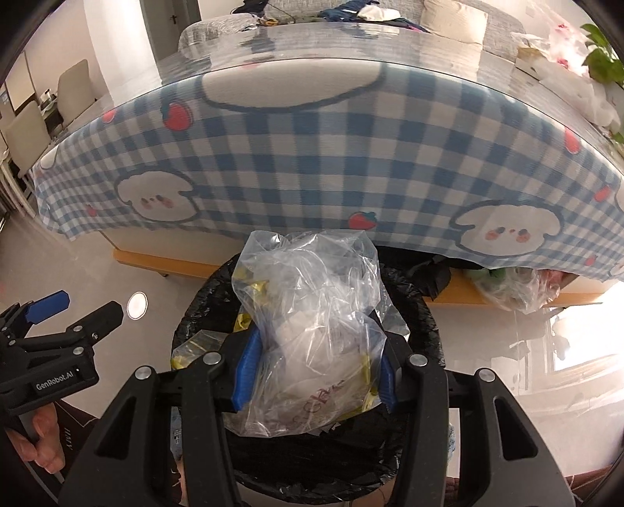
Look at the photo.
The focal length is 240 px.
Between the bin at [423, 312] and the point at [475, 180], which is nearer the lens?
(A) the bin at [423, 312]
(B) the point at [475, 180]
(B) the point at [475, 180]
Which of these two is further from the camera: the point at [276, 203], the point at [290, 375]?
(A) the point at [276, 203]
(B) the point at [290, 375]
(A) the point at [276, 203]
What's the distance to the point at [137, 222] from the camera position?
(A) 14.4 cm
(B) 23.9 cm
(B) 23.9 cm
